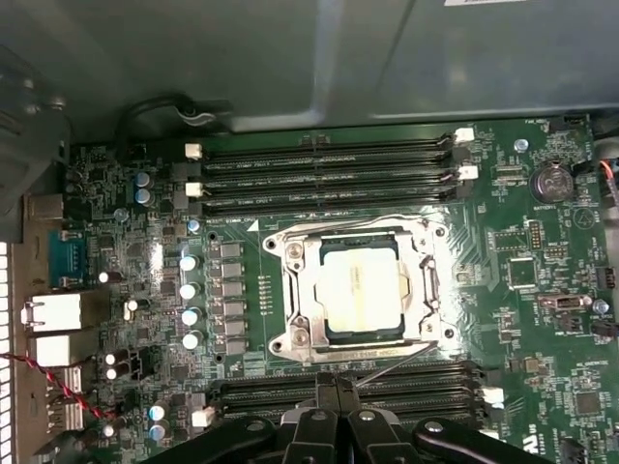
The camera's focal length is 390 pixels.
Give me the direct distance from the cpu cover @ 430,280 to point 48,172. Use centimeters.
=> 21.0 centimeters.
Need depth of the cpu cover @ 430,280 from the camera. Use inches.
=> 8.1 inches.
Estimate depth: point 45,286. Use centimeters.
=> 19.2 centimeters.
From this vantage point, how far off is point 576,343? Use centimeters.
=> 21.1 centimeters.
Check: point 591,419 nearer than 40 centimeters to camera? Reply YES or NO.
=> YES.
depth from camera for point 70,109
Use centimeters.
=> 17.1 centimeters.
